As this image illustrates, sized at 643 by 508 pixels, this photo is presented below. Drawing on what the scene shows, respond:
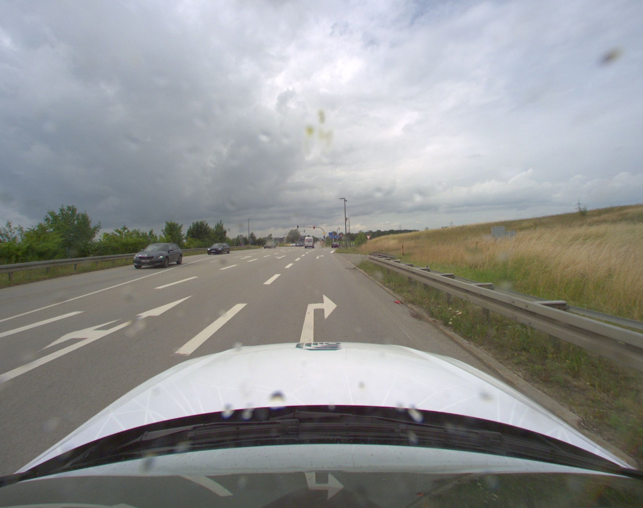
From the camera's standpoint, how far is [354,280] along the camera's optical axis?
10.9 metres

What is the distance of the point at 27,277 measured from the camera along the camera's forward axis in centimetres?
1243

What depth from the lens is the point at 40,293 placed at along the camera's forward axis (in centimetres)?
891

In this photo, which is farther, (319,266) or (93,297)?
(319,266)

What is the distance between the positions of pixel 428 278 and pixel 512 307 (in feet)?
8.56

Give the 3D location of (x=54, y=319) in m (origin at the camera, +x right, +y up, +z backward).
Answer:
(-5.66, -1.36, -5.76)

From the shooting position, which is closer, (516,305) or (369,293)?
(516,305)

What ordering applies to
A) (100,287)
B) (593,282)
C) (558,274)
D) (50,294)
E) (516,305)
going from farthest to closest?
(100,287) > (50,294) > (558,274) > (593,282) > (516,305)

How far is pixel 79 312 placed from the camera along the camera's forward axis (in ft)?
20.5

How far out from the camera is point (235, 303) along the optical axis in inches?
278

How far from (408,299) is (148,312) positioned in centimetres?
603

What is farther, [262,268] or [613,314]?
[262,268]

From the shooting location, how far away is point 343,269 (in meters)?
15.6

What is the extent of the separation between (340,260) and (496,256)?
13.6 metres

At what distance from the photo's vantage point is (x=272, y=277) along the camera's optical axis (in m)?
12.1

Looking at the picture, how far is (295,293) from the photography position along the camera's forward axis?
828 cm

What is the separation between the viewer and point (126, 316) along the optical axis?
19.2 feet

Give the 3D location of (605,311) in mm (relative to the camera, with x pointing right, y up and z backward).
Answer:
(4597, -907, -4641)

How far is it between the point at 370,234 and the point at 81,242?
203ft

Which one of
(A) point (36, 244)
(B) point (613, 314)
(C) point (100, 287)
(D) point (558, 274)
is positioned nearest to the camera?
(B) point (613, 314)

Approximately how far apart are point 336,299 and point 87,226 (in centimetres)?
2538

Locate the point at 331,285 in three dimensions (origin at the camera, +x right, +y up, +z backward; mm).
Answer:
(352, -1085, -9834)

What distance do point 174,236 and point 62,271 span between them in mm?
26817
